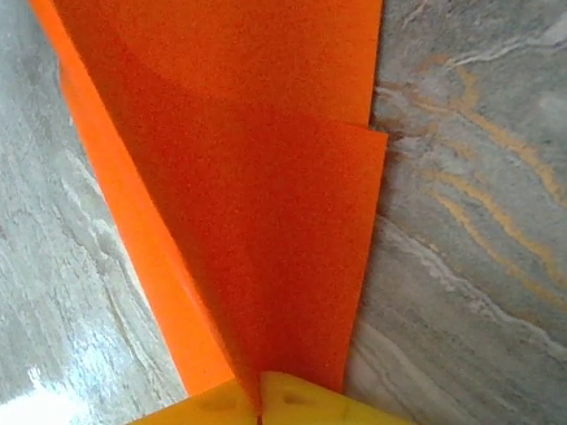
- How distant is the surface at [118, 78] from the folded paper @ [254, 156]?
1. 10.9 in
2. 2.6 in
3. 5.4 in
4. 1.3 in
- 4
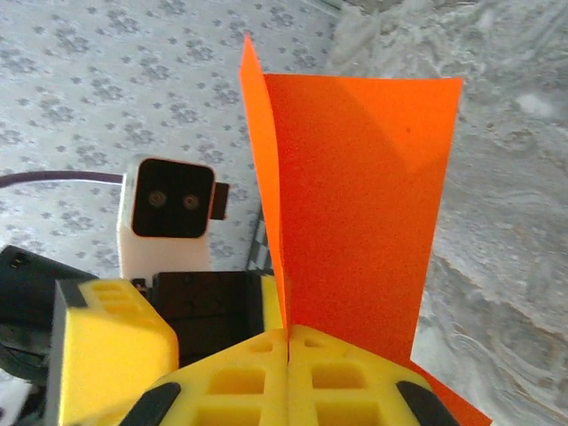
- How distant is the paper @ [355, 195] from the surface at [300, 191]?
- 0.7 in
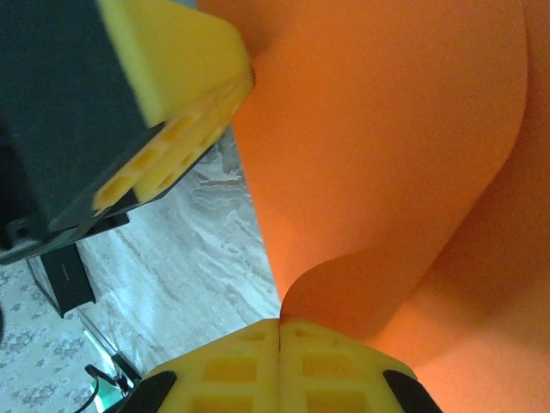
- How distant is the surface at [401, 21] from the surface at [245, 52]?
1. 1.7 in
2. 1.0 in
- 1
